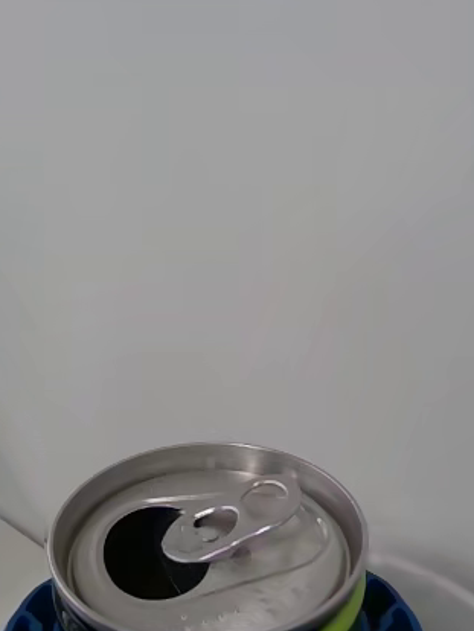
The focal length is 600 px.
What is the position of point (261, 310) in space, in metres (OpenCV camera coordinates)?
(0.013, -0.002, 0.330)

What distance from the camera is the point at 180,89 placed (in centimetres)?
31.6

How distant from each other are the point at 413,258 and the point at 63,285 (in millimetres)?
280

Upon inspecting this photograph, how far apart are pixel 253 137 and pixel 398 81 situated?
7.6cm

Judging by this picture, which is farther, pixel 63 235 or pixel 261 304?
pixel 63 235

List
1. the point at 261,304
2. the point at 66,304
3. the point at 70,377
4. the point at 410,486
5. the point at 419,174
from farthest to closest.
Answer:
1. the point at 70,377
2. the point at 66,304
3. the point at 261,304
4. the point at 410,486
5. the point at 419,174

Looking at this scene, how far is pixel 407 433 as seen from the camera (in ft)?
0.96

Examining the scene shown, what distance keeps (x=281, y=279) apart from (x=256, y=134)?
7.1cm

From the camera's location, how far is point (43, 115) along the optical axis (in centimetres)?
39.5

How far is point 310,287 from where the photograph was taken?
0.997 ft

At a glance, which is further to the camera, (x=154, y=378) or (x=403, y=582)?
(x=154, y=378)

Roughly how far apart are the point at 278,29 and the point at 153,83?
0.08 meters

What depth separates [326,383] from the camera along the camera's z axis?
316 mm

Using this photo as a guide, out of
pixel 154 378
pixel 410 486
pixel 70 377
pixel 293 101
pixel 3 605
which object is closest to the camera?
pixel 293 101

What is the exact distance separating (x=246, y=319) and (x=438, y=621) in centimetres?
18.4

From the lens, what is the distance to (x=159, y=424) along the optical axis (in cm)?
43.3

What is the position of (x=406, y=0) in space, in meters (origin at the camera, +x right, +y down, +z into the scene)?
(0.061, -0.114, 0.234)

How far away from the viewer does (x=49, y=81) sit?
0.38 metres

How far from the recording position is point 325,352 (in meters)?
0.31

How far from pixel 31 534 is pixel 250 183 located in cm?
57.6

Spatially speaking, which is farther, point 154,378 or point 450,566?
point 154,378

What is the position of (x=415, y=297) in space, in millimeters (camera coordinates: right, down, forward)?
(78, -7, 268)

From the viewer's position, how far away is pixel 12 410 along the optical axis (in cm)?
59.8
